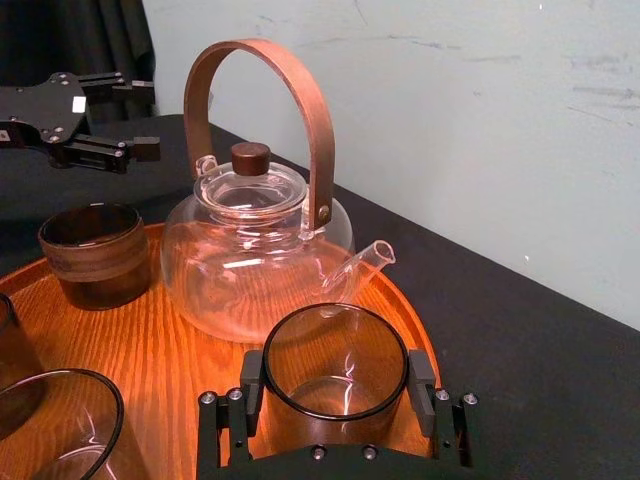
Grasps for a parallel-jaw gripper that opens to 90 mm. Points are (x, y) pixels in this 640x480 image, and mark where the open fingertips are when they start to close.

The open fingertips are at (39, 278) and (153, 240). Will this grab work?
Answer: Yes

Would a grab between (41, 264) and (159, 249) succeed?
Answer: Yes

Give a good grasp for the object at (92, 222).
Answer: [[33, 273], [161, 242]]

